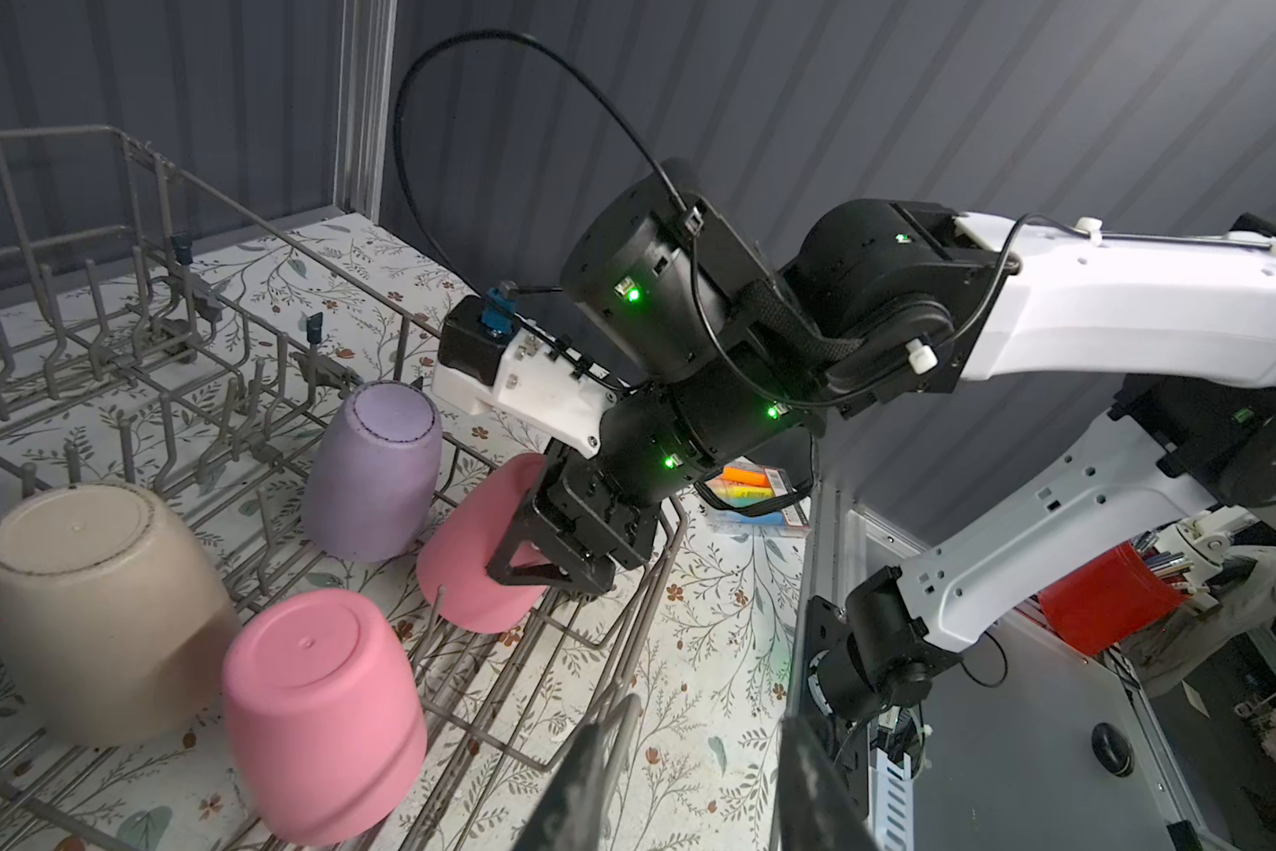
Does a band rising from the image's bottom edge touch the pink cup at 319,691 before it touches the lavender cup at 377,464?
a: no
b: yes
b
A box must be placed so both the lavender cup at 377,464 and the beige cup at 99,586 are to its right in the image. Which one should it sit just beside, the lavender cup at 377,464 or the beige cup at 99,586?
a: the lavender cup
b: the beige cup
b
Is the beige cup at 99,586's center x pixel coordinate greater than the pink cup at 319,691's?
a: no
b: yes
a
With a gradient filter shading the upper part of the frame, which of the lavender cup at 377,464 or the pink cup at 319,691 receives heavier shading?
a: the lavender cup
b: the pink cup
a
